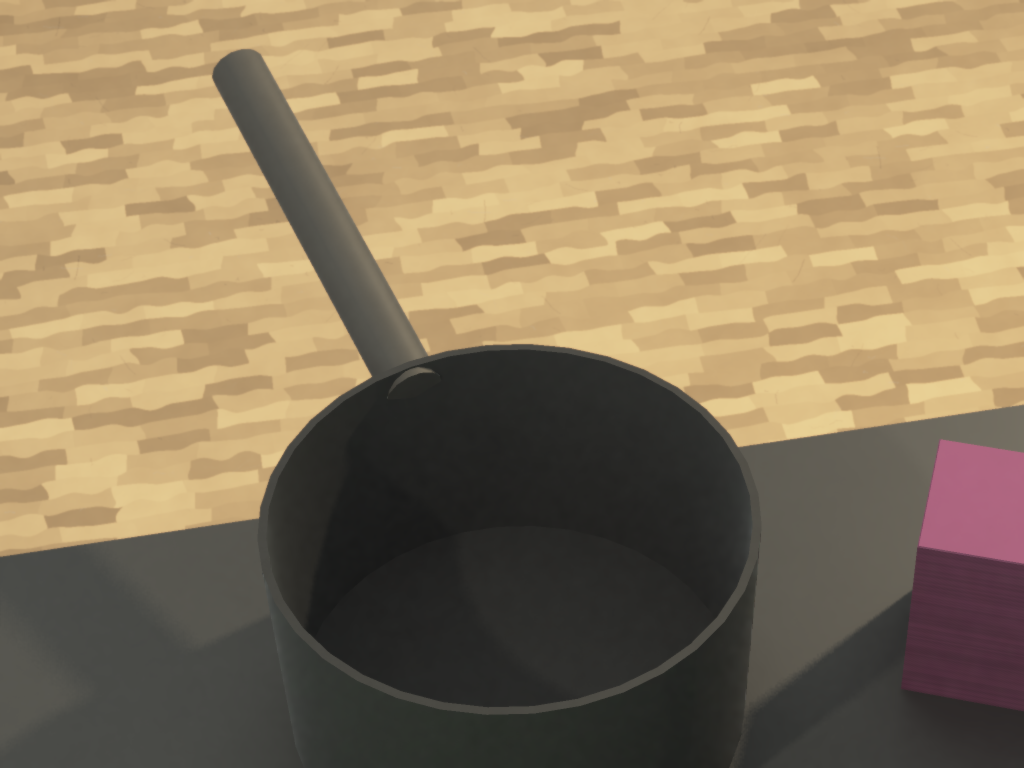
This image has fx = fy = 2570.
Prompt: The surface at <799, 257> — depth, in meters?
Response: 2.32

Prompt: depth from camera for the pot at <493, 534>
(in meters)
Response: 0.99

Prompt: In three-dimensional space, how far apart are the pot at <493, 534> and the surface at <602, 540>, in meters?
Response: 0.04

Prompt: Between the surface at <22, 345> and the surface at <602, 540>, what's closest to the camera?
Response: surface at <602, 540>

